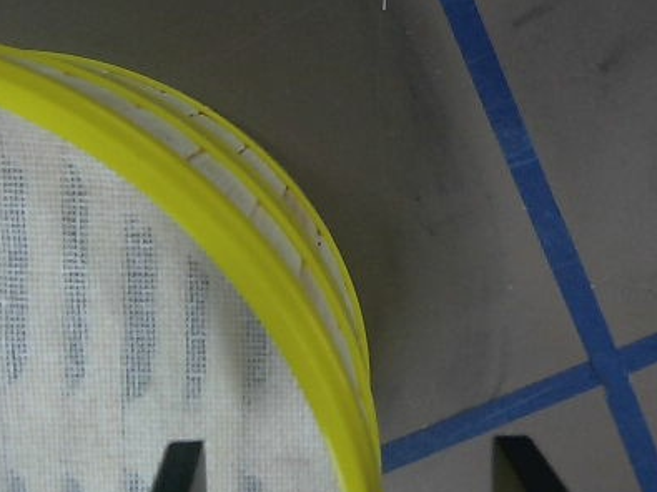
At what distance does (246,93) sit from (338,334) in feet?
0.38

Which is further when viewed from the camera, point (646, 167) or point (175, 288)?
point (646, 167)

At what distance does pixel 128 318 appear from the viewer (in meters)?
0.17

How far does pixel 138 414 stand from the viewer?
0.18m

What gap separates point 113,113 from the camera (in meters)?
0.13

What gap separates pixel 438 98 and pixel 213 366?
0.12 meters

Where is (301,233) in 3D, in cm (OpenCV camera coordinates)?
(-0.7, -0.3, 19.3)

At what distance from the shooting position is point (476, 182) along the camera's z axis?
10.06 inches

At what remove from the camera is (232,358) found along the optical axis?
0.570 feet

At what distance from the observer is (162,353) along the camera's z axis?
174 millimetres

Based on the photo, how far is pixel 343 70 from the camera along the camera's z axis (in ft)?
0.81

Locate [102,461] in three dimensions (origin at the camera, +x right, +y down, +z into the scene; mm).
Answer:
(-53, 50, 181)

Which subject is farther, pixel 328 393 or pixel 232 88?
pixel 232 88

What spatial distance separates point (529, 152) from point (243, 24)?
10.2 centimetres

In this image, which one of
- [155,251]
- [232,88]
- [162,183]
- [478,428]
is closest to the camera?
[162,183]

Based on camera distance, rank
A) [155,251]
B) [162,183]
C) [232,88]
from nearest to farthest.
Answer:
1. [162,183]
2. [155,251]
3. [232,88]

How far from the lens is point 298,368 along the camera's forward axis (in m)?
0.14

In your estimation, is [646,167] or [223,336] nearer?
[223,336]

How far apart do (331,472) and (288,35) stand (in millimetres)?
137

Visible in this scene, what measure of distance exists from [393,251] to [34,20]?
141 mm

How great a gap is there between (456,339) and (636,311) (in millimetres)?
61

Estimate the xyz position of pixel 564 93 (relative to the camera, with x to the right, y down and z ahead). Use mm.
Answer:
(77, -50, 250)

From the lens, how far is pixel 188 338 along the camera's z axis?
173mm
